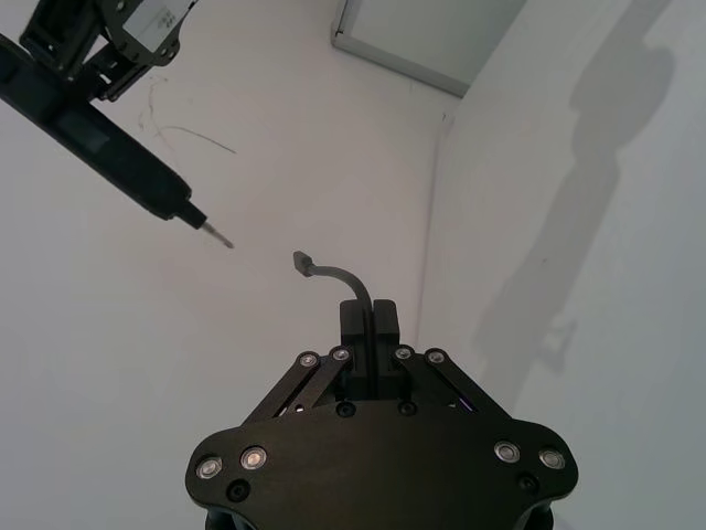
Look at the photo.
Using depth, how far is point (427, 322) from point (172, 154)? I'd say 0.472 metres.
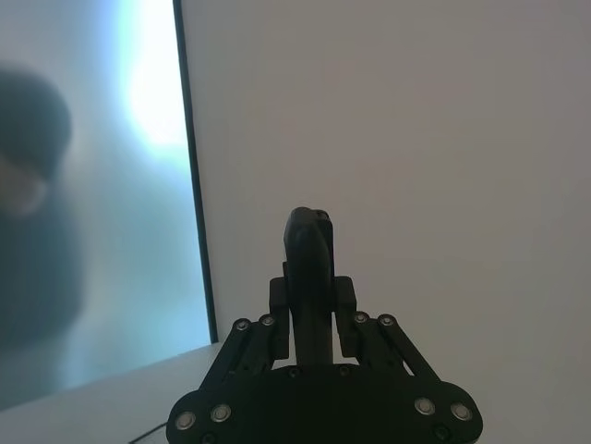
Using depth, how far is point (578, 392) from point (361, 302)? I'd say 0.289 metres.
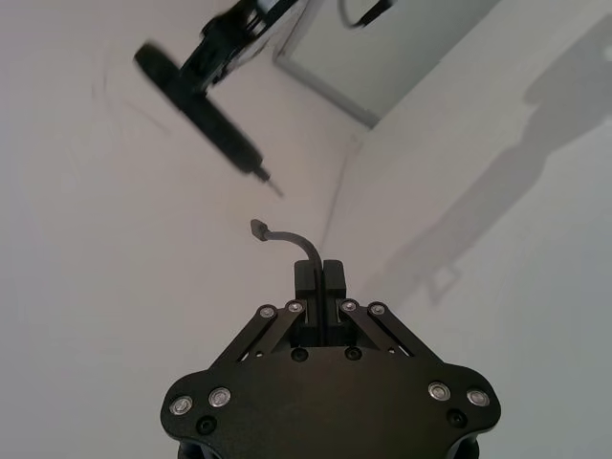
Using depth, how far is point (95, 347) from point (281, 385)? I'd say 0.480 metres.
